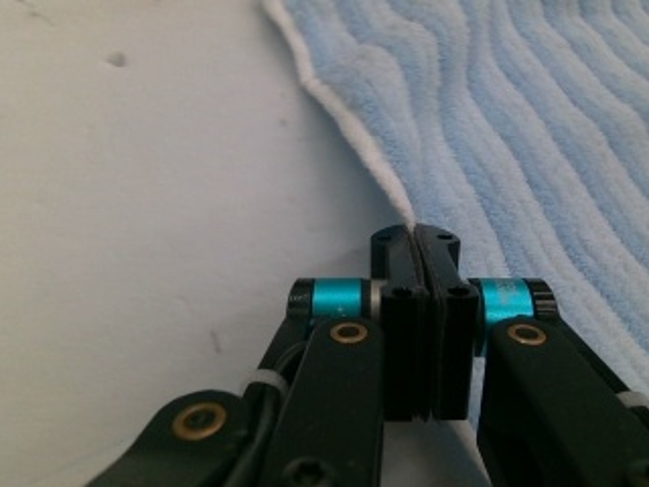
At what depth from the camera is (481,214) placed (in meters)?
0.113

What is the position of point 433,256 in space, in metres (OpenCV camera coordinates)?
(0.021, 0.003, 0.085)

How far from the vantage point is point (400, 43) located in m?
0.154

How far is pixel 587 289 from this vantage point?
101mm

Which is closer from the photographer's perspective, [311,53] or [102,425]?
[102,425]

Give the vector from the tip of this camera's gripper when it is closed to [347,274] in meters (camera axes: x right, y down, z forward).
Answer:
(-0.014, 0.001, 0.004)

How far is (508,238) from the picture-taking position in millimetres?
108

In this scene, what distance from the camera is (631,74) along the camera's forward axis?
16.6 cm

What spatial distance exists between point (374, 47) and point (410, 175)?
0.062 m

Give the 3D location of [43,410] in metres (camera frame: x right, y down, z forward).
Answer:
(-0.058, 0.035, 0.097)

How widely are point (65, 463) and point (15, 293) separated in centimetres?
4.2

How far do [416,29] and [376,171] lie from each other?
78 mm

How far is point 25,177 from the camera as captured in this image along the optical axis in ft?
0.412

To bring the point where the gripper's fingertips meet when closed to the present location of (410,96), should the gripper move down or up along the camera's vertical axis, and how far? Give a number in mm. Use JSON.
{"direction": "up", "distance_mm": 55}

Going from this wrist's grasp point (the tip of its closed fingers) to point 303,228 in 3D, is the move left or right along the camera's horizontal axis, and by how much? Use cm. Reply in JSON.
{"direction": "left", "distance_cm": 2.6}

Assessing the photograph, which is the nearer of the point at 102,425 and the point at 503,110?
the point at 102,425

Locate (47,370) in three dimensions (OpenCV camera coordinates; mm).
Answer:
(-59, 27, 101)

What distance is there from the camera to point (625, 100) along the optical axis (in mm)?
157

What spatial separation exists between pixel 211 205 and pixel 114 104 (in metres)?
0.049

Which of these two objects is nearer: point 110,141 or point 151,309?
point 151,309

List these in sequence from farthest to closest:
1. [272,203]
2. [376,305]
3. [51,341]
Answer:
[272,203] > [51,341] > [376,305]

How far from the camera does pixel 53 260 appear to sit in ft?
0.373

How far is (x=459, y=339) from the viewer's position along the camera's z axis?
0.242ft

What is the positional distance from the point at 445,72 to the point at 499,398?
12.4 cm

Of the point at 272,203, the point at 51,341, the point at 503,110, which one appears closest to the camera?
the point at 51,341

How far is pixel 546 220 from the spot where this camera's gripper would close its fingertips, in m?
0.042

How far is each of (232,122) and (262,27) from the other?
0.049 metres
